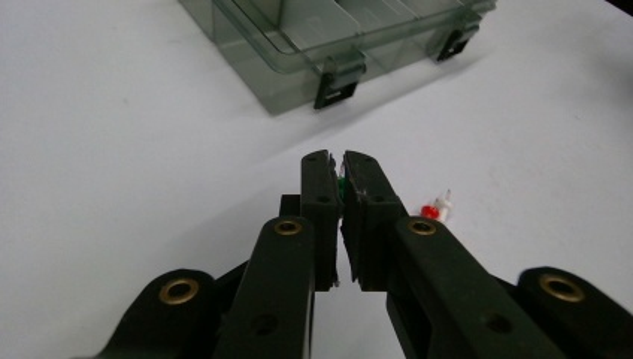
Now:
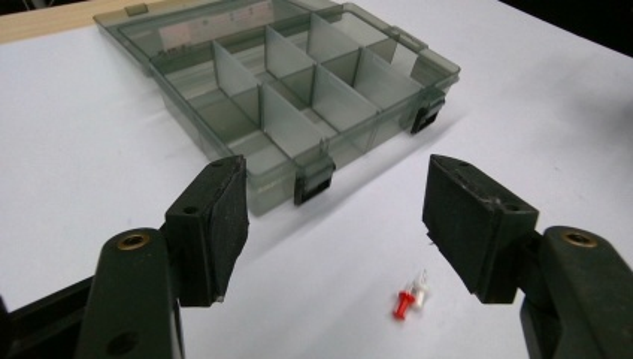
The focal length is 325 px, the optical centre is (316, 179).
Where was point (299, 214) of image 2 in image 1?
[318, 120]
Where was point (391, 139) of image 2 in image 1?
[416, 64]
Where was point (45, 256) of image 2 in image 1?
[24, 122]
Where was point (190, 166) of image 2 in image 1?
[198, 55]
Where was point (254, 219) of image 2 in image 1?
[269, 118]
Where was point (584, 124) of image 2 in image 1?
[604, 81]
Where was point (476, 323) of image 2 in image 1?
[496, 247]
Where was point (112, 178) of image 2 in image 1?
[106, 54]
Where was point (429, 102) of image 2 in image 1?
[464, 24]
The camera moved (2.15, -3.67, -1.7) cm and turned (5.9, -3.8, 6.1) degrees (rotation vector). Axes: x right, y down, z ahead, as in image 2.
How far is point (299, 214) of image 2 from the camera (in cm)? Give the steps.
Match in image 1: (318, 120)
Lens distortion: small
With the camera's turn undone = (318, 120) rotated by (-5.9, 3.8, -6.1) degrees = (335, 153)
Disparity in y = 153 - 214 = -61 px
Pixels from centre = 153 - 179 = -26 px
Depth = (focal length * move down - pixels from centre * move ahead) / disparity = (325 * (-3.67) - (-26) * (-1.7)) / (-61) = (-1192.75 - 44.2) / (-61) = -1236.95 / (-61) = 20.3 cm
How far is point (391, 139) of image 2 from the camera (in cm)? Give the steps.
Match in image 1: (416, 64)
Lens distortion: small
With the camera's turn undone = (416, 64) rotated by (-5.9, 3.8, -6.1) degrees = (425, 88)
Disparity in y = 88 - 139 = -51 px
Pixels from centre = 88 - 179 = -91 px
Depth = (focal length * move down - pixels from centre * move ahead) / disparity = (325 * (-3.67) - (-91) * (-1.7)) / (-51) = (-1192.75 - 154.7) / (-51) = -1347.45 / (-51) = 26.4 cm
